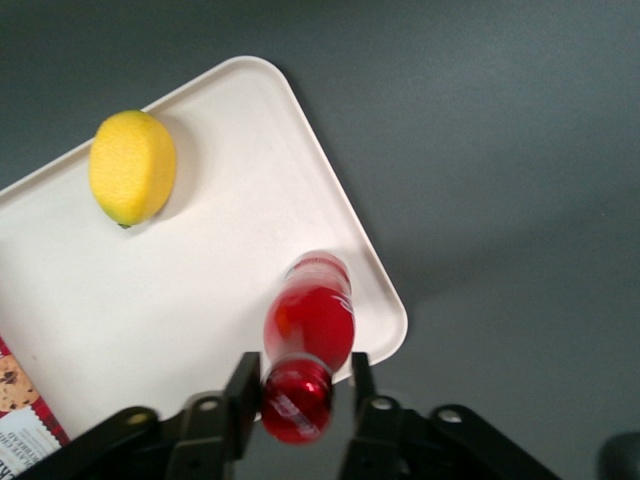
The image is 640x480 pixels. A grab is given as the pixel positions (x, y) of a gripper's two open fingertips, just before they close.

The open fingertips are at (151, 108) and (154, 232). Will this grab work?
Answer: Yes

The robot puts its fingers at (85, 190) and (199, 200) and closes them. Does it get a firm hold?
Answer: Yes

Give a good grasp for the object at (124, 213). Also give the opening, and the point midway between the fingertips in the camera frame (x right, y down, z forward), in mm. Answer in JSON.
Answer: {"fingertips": [[131, 232], [140, 109]], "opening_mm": 90, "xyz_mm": [-139, -51, 282]}

